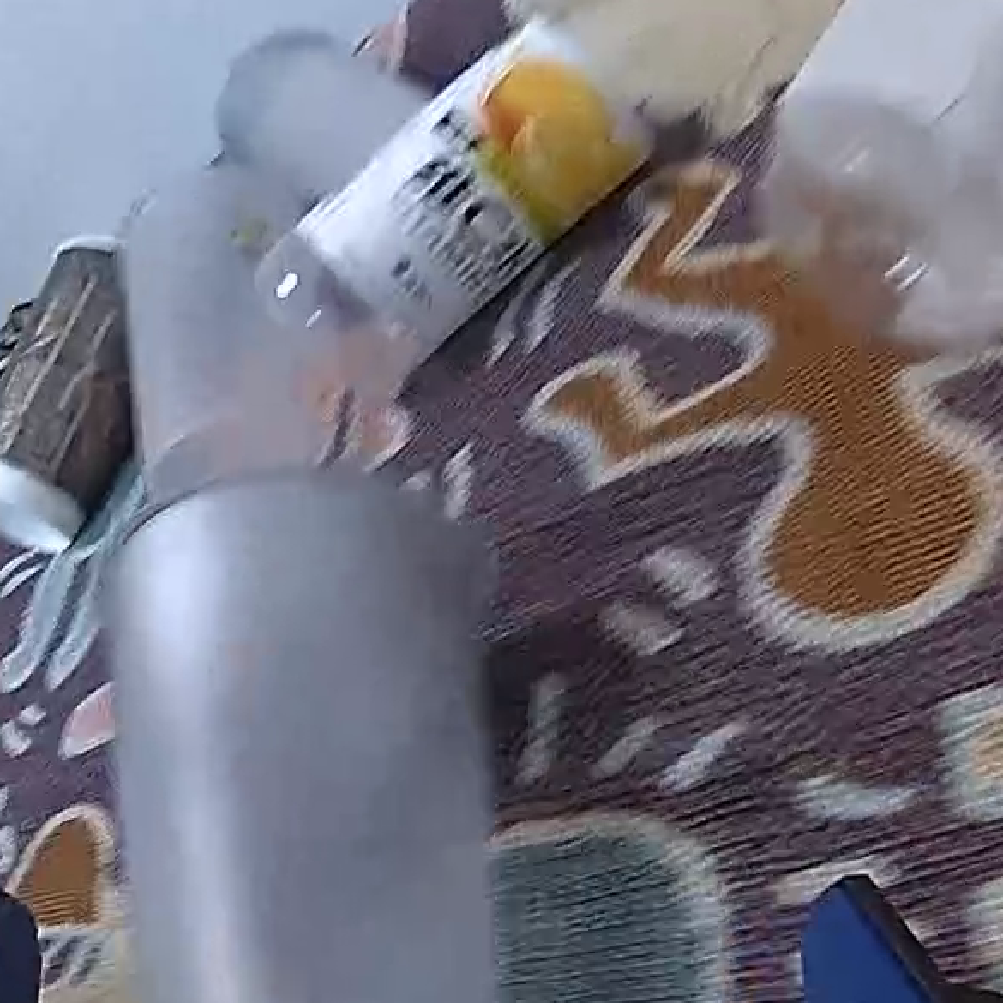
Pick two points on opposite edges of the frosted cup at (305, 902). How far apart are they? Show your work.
Physical span ≈ 6.5 cm
Edge pixels: (127, 907), (489, 897)
Span in the image = √((489 − 127)² + (907 − 897)²) = 362 px
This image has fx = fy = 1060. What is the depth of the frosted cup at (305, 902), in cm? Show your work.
Depth = focal length × physical span / span in the image = 1060 × 6.5 / 362 = 19.0 cm
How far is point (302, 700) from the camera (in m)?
0.183
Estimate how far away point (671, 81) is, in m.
0.356
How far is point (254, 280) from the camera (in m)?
0.366
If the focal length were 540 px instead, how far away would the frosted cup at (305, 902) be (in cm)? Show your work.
Depth = focal length × physical span / span in the image = 540 × 6.5 / 362 = 9.7 cm
